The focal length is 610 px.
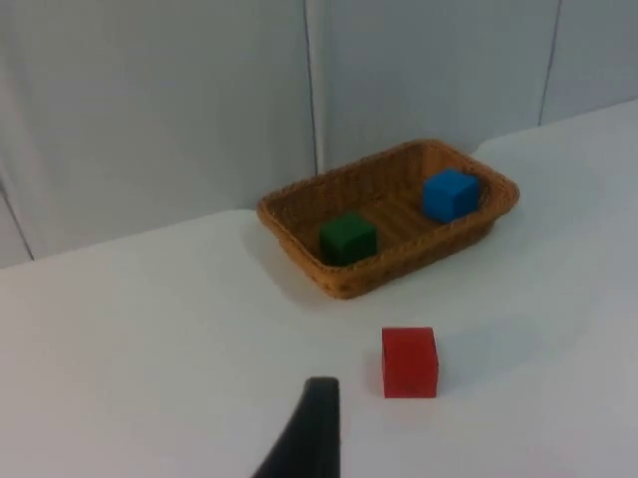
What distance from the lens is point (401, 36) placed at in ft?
2.70

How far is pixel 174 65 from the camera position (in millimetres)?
721

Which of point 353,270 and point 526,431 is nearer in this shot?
point 526,431

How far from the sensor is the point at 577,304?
68.1 cm

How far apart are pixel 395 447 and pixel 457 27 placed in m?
0.58

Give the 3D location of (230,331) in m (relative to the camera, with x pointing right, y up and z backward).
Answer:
(-0.100, -0.088, -0.668)

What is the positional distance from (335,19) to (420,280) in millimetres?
344

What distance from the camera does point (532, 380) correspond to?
59.9 cm

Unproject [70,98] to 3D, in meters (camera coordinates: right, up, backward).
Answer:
(-0.283, 0.171, -0.693)

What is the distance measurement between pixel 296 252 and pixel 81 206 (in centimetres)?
29.3

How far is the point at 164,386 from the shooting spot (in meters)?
0.61

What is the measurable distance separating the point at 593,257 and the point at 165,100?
550 mm

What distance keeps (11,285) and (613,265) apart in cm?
72.1

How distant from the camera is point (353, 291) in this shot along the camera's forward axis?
689 mm

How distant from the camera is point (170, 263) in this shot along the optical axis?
30.27 inches

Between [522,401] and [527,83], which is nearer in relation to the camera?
[522,401]

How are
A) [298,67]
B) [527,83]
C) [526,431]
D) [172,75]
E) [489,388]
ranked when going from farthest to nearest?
[527,83], [298,67], [172,75], [489,388], [526,431]

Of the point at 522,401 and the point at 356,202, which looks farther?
the point at 356,202

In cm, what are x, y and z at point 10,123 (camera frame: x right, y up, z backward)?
(-34.5, 14.0, -68.3)

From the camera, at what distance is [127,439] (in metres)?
0.56

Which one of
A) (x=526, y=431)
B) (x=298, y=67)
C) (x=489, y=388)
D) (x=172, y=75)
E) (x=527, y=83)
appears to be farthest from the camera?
(x=527, y=83)

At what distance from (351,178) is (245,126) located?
0.15m

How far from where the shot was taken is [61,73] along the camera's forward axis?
2.217 feet
